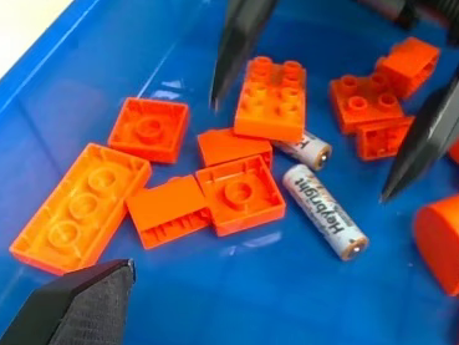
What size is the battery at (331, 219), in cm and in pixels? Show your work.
Real size ≈ 4.7 cm
Edges: (291, 170), (358, 253)
Size in the image = √((358 - 291)² + (253 - 170)²) = 107 px
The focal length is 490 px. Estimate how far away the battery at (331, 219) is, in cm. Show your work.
Depth = focal length · real size / size in the image = 490 · 4.7 / 107 = 21.5 cm
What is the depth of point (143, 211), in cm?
20.3
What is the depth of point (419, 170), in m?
0.179
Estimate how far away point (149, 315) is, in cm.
19.3
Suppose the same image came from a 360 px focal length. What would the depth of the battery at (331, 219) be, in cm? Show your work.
Depth = focal length · real size / size in the image = 360 · 4.7 / 107 = 15.8 cm
